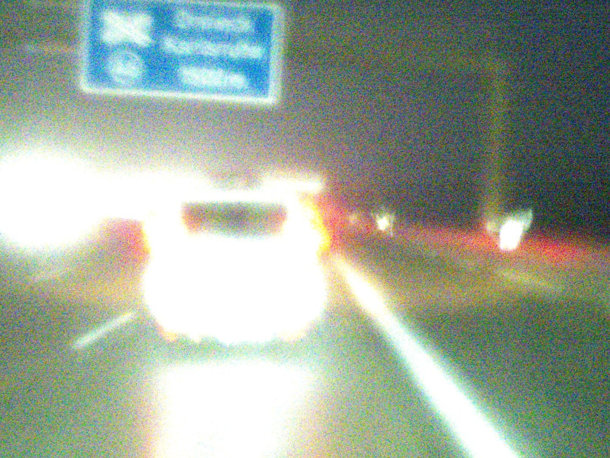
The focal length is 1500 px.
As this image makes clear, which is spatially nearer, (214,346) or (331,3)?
(214,346)

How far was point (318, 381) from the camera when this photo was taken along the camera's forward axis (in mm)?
14189

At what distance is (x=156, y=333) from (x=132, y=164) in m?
32.0

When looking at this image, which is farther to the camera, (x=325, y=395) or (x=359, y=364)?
(x=359, y=364)

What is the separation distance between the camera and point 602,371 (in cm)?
1531

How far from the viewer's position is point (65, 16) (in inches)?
1800

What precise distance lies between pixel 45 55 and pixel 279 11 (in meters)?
7.25

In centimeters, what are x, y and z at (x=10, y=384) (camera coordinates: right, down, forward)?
(-259, 136, 1325)

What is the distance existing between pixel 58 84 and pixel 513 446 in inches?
1475

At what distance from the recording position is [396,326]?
20616mm

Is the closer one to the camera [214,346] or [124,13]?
[214,346]

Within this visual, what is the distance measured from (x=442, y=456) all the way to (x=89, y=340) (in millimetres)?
8769

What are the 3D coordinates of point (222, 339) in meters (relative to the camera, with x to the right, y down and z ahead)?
(-0.80, 1.06, 14.55)

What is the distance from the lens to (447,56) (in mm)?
46103

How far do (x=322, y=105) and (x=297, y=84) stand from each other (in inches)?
39.4

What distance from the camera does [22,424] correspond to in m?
10.8

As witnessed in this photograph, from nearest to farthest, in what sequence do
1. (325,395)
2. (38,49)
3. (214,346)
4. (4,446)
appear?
(4,446) < (325,395) < (214,346) < (38,49)

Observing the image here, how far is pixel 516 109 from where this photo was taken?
46.2m

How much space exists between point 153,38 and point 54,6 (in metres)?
3.15

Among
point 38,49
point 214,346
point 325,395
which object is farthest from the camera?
point 38,49

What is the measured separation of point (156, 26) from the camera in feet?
151

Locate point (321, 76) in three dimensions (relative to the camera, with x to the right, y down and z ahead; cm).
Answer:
(51, -465, 4596)

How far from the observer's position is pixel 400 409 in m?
11.6
